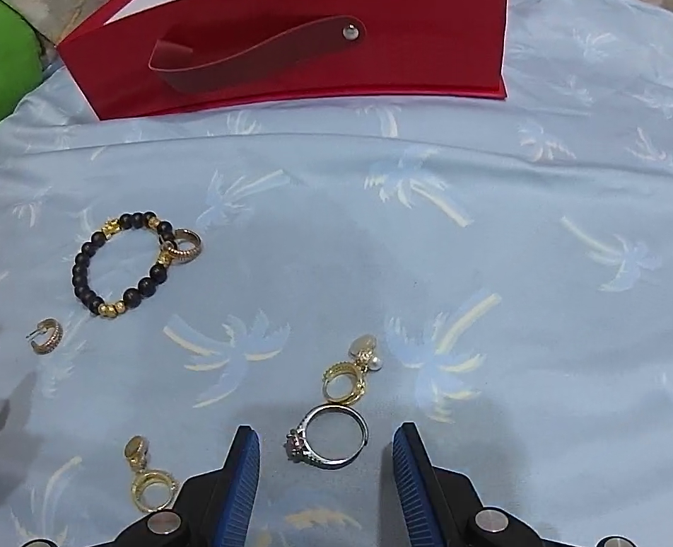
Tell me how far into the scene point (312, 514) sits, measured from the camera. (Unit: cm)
Approximately 11.3 centimeters
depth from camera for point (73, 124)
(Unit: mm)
Approximately 344 millimeters
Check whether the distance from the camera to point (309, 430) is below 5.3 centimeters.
No
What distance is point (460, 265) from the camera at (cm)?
Approximately 17.3 centimeters
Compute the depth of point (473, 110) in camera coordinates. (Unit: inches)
Approximately 10.2 inches
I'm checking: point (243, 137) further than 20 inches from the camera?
No
